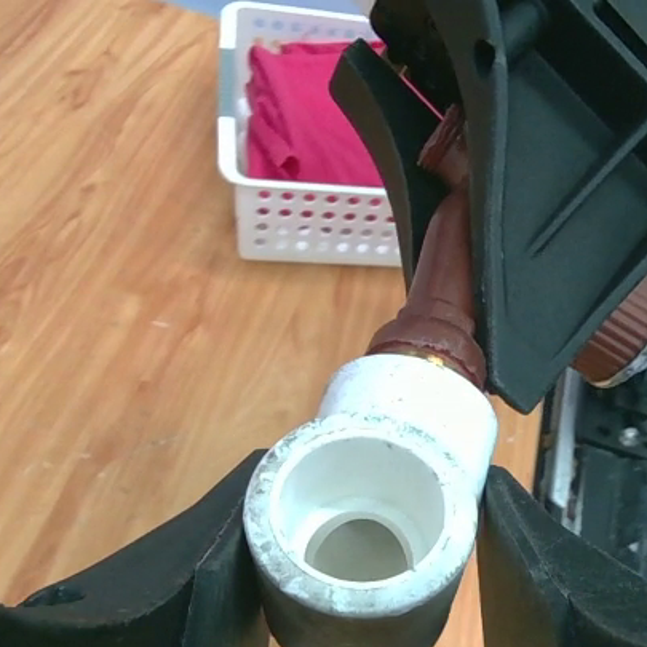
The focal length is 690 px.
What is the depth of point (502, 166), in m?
0.16
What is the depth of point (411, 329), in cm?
15.0
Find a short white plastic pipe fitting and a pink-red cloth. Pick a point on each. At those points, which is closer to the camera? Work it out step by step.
Short white plastic pipe fitting: at (369, 480), depth ≈ 11.3 cm
Pink-red cloth: at (304, 144), depth ≈ 48.7 cm
Comparison: 11.3 < 48.7
Answer: short white plastic pipe fitting
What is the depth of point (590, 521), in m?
0.45
